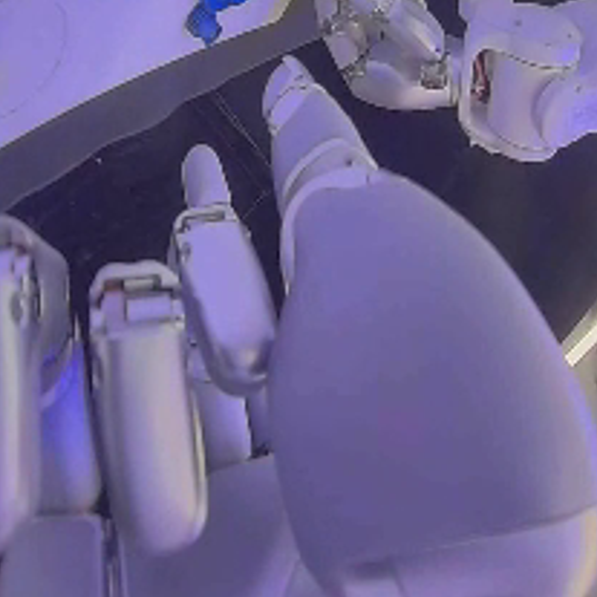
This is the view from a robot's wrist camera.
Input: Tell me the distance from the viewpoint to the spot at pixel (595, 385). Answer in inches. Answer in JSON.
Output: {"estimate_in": 86}
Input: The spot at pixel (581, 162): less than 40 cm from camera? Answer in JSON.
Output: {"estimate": false}
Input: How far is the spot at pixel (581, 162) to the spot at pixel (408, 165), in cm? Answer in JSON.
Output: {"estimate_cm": 53}
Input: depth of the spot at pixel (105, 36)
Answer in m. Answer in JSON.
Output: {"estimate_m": 0.19}
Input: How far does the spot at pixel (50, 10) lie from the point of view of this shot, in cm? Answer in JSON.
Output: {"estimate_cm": 14}
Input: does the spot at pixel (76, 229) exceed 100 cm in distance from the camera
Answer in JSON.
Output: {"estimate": false}
